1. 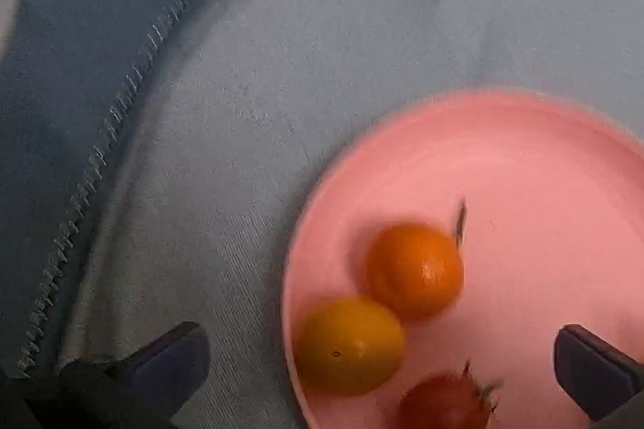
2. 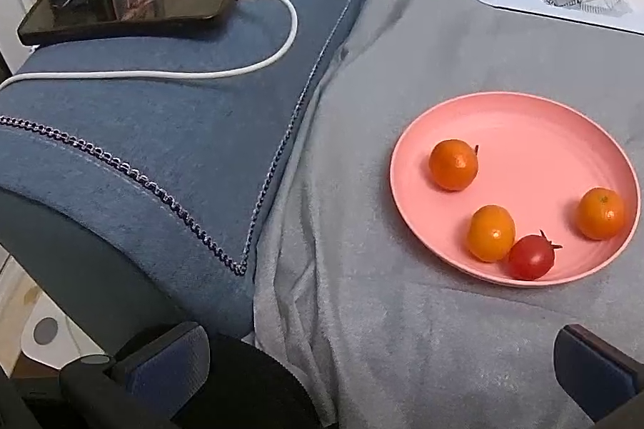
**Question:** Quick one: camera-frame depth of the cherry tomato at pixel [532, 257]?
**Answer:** 35 cm

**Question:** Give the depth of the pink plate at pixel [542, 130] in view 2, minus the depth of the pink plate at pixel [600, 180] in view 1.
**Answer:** 22 cm

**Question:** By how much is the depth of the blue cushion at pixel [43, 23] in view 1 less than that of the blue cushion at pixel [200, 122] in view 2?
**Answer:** 16 cm

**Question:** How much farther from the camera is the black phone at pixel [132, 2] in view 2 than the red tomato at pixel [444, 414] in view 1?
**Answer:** 14 cm

